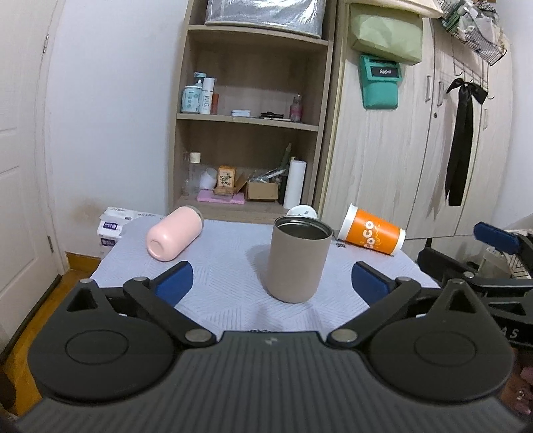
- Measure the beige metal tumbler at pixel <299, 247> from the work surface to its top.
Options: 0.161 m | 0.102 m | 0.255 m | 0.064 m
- 0.102 m
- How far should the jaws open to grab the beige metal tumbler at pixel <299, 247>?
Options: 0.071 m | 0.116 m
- 0.071 m
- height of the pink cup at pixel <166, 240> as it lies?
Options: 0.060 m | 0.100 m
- 0.060 m
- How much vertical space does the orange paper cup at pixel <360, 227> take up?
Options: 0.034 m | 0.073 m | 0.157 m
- 0.073 m
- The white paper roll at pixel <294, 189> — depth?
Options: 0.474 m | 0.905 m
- 0.905 m
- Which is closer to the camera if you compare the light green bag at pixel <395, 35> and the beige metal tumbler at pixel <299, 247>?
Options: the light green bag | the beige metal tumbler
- the beige metal tumbler
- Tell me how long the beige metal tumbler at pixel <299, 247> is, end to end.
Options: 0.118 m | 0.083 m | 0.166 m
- 0.118 m
